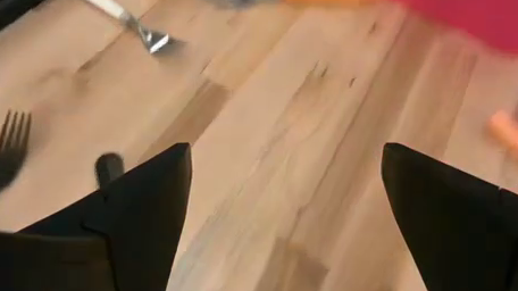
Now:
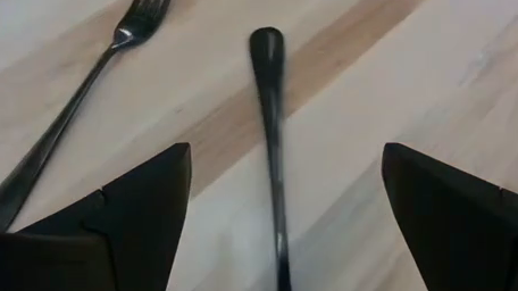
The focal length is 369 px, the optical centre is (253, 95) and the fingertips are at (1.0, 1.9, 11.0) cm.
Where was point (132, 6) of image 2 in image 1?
out of view
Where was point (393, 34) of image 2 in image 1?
[204, 136]
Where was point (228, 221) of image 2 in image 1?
out of view
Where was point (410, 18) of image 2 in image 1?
[215, 121]
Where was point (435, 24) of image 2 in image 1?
[233, 122]
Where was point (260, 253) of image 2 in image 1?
out of view
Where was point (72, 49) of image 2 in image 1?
out of view
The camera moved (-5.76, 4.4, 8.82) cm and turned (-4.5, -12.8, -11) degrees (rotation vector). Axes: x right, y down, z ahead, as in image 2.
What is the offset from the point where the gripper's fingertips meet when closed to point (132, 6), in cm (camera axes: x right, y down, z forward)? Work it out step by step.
Match in image 1: out of view, so can't triangulate
Depth by eye ≈ 22.4 cm
Right of the camera = (x - centre x) · depth / focal length = (132 - 253) · 22.4 / 369 = -7.3 cm
Down from the camera = (y - centre y) · depth / focal length = (6 - 95) · 22.4 / 369 = -5.4 cm
From the fingertips = (right, down, depth) - fingertips = (-7.3, -5.4, 22.4) - (1.0, 1.9, 11.0) = (-8.3, -7.3, 11.4) cm
Between the fingers? no
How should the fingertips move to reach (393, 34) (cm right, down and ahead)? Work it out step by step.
Match in image 1: (204, 136)
Lens distortion: small
With the camera's turn undone = (204, 136) rotated by (4.5, 12.8, 11) degrees = (282, 105)
Shift in x = 282 - 393 = -111 px
Pixels from centre = 282 - 253 = 29 px
Depth = (focal length · move right - pixels from centre · move ahead) / shift = (369 · (-5.76) - 29 · 8.82) / (-111) = (-2125.44 - 255.78) / (-111) = -2381.22 / (-111) = 21.5 cm
Right of the camera = (x - centre x) · depth / focal length = (393 - 253) · 21.5 / 369 = 8.2 cm
Down from the camera = (y - centre y) · depth / focal length = (34 - 95) · 21.5 / 369 = -3.6 cm
From the fingertips = (right, down, depth) - fingertips = (8.2, -3.6, 21.5) - (1.0, 1.9, 11.0) = (7.2, -5.5, 10.5) cm
Between the fingers? no
